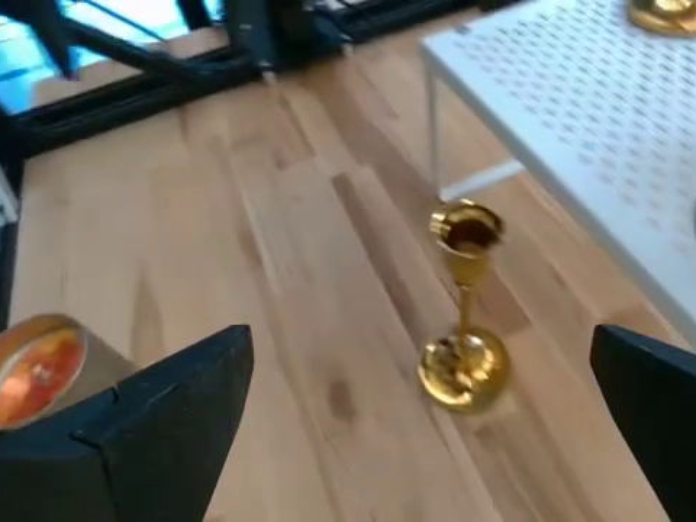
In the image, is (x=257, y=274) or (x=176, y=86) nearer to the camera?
(x=257, y=274)

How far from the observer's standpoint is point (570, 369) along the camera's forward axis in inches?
12.30

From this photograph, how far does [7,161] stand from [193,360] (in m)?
0.601

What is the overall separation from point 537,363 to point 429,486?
4.39 inches

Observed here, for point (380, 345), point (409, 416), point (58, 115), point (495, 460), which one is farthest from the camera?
point (58, 115)

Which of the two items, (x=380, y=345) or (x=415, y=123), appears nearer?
(x=380, y=345)

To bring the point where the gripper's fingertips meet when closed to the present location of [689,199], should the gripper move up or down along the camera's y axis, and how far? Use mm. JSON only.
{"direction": "up", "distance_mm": 46}

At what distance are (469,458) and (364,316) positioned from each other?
0.130m

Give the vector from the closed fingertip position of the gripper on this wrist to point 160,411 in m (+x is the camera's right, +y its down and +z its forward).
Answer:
(-0.048, 0.004, -0.036)

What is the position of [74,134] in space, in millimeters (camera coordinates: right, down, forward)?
(-324, -151, 585)

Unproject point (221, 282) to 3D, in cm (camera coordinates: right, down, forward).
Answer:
(-10.9, 1.8, 41.8)

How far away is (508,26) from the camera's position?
11.94 inches

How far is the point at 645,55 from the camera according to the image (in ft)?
0.854

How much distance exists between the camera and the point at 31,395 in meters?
0.298

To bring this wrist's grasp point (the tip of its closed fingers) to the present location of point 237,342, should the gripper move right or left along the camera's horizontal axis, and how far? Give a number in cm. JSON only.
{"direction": "left", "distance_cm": 4.3}

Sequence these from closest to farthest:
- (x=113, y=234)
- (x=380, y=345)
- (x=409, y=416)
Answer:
1. (x=409, y=416)
2. (x=380, y=345)
3. (x=113, y=234)

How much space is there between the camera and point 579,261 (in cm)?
36.1

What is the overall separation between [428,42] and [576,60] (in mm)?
95

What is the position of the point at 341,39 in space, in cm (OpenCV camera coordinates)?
(-0.7, -27.7, 58.9)

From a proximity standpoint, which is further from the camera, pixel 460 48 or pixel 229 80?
pixel 229 80

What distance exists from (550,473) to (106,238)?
0.440 metres

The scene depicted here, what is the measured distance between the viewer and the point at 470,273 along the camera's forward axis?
0.697 feet

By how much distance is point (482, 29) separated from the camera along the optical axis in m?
0.307

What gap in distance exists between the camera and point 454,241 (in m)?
0.213

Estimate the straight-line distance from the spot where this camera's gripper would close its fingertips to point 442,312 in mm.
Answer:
257

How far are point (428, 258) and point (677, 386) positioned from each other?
316 millimetres

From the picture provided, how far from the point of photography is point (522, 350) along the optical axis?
328 millimetres
